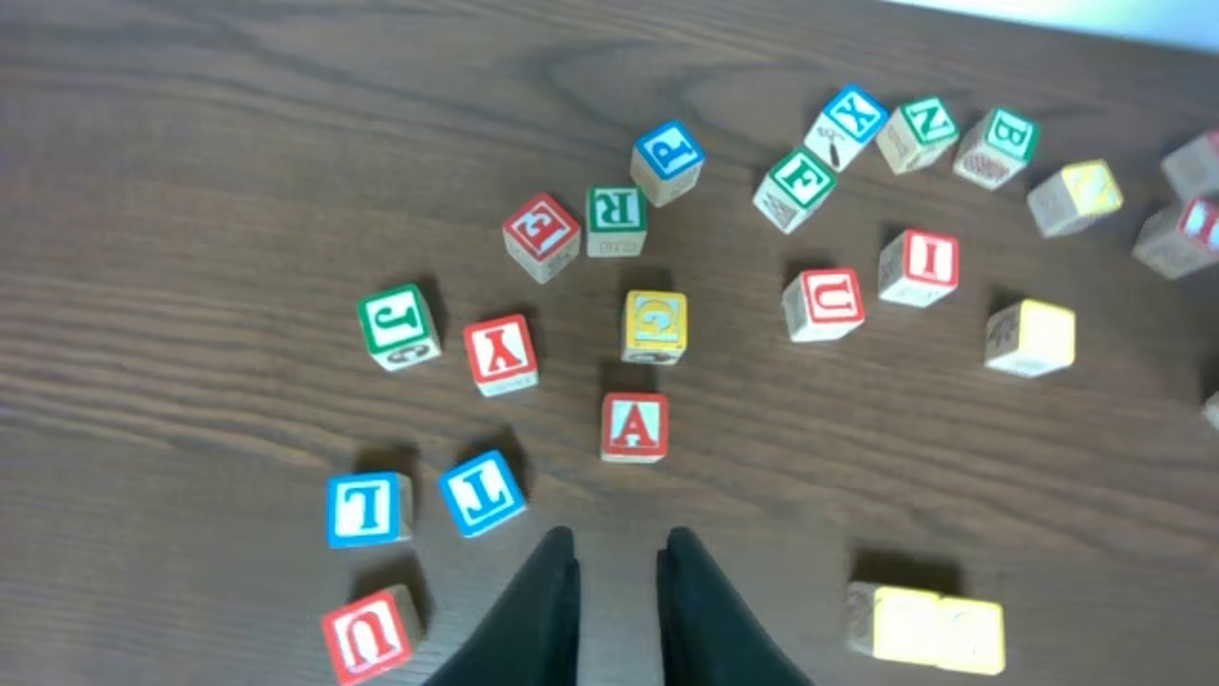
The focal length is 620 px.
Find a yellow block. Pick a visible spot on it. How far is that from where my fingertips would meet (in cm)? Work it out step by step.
Where the fingertips would meet: pixel (607, 562), depth ≈ 9.5 cm
Yellow block: pixel (1090, 181), depth ≈ 35.6 cm
Ahead = object depth - fingertip depth = 35.6 - 9.5 = 26.1 cm
Right of the fingertips ≈ 27.8 cm
Down from the fingertips ≈ -12.8 cm
Straight-line distance = sqrt(ahead^2 + right^2 + down^2) = sqrt(26.1^2 + 27.8^2 + (-12.8)^2) = 40.2 cm
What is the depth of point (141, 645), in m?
0.279
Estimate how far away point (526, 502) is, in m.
0.310
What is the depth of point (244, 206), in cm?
34.3
